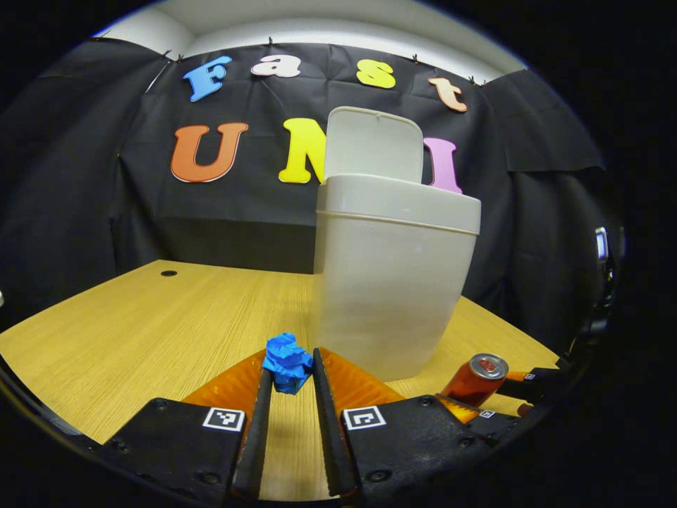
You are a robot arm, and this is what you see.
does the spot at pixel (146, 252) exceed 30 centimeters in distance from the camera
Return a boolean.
True
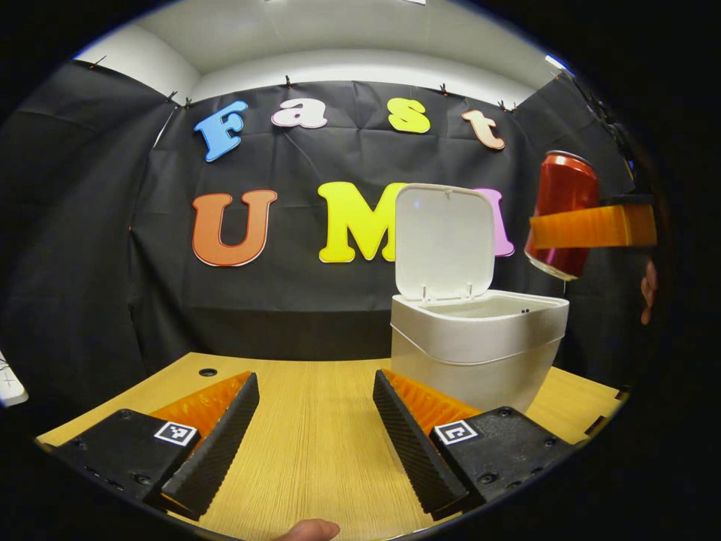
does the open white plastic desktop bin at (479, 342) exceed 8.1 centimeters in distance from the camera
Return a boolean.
True
